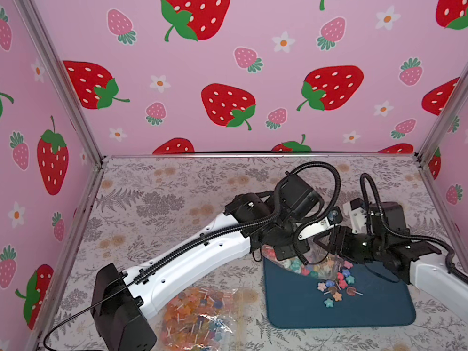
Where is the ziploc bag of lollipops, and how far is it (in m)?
(199, 320), 0.860 m
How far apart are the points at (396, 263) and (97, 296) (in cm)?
51.3
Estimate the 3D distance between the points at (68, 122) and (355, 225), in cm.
92.9
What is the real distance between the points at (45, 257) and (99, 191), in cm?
25.7
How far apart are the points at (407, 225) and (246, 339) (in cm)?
60.3
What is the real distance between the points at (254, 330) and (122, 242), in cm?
46.8
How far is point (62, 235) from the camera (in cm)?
105.3
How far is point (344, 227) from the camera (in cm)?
77.8
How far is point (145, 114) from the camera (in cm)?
114.6
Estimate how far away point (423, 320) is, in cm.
87.5
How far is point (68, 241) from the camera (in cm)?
108.3
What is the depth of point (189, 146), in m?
1.262
